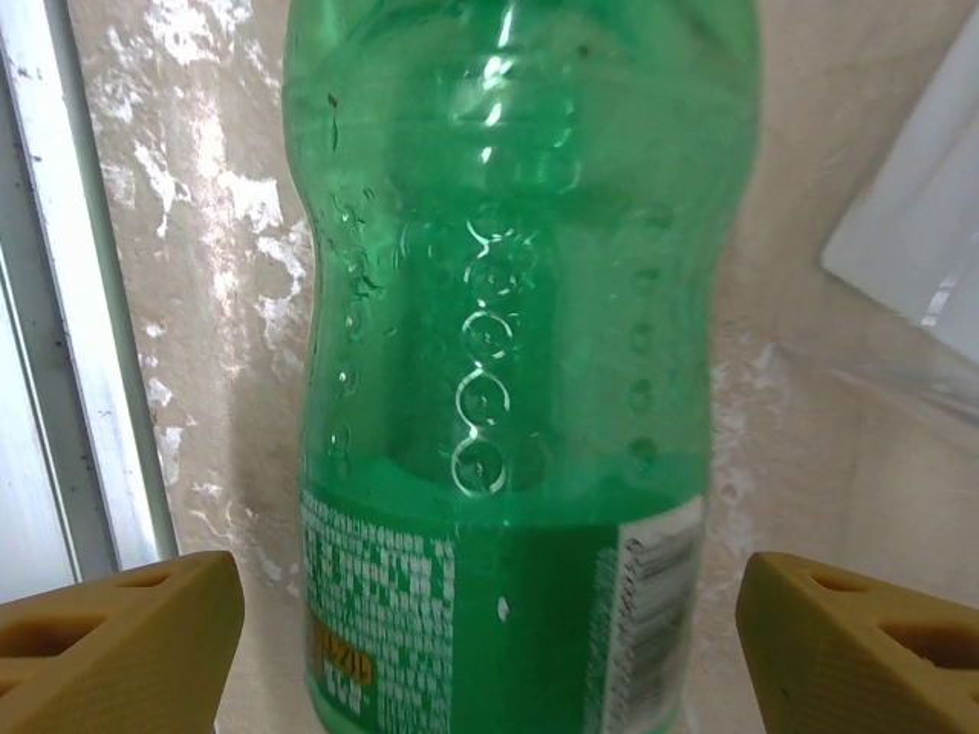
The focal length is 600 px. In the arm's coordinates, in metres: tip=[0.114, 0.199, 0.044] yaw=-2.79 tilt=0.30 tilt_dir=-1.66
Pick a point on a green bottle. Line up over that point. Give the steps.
Green bottle: at (505, 306)
Spot straight below the gripper: (490, 580)
Gap right in the picture ≈ 0.000 m
Gap up in the picture ≈ 0.044 m
Picture right, in the arm's axes = (cos(yaw), sin(yaw)) = (cos(-2.79), sin(-2.79)) = (-0.939, -0.344)
Picture up, in the arm's axes = (-sin(yaw), cos(yaw)) = (0.344, -0.939)
Move = gap right × picture right + gap up × picture up = 0.000 × (-0.939, -0.344) + 0.044 × (0.344, -0.939) = (0.015, -0.041) m
New position = tip + move = (0.114, 0.199) + (0.015, -0.041) = (0.129, 0.158) m
Length of the move = √(0.015² + (-0.041)²) = 0.044 m
Lined up to begin with (within 0.02 m)? 0.044 ≥ 0.02, so no
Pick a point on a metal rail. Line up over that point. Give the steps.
Metal rail: at (61, 306)
Spot straight below the gripper: (490, 580)
Gap right in the picture ≈ -0.077 m
Gap up in the picture ≈ 0.040 m
Picture right, in the arm's axes = (cos(yaw), sin(yaw)) = (cos(-2.79), sin(-2.79)) = (-0.939, -0.344)
Picture up, in the arm's axes = (-sin(yaw), cos(yaw)) = (0.344, -0.939)
Move = gap right × picture right + gap up × picture up = -0.077 × (-0.939, -0.344) + 0.040 × (0.344, -0.939) = (0.086, -0.011) m
New position = tip + move = (0.114, 0.199) + (0.086, -0.011) = (0.200, 0.188) m
Length of the move = √(0.086² + (-0.011)²) = 0.087 m
Lined up to begin with (within 0.02 m)? 0.087 ≥ 0.02, so no
